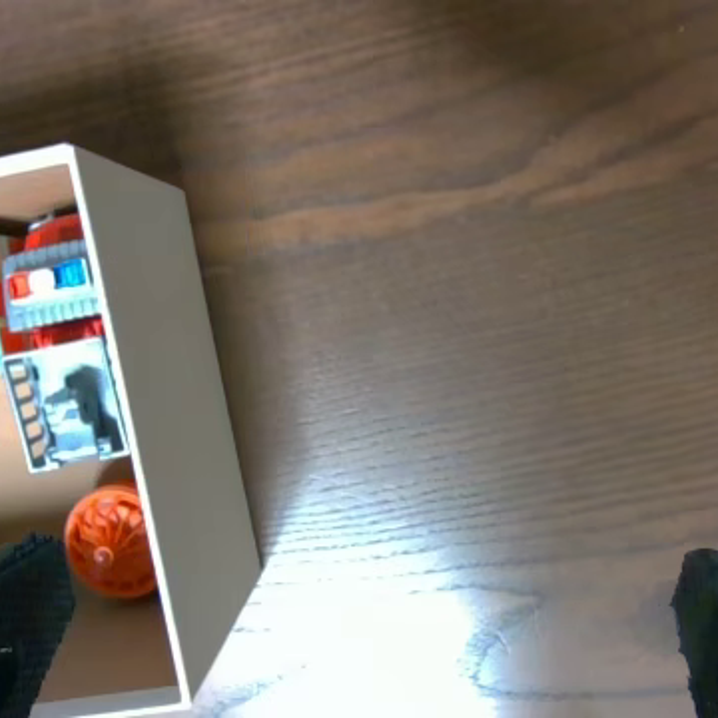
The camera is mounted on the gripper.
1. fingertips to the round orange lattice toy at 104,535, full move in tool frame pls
114 mm to the left, 115 mm down, 149 mm forward
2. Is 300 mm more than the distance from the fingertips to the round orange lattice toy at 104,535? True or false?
true
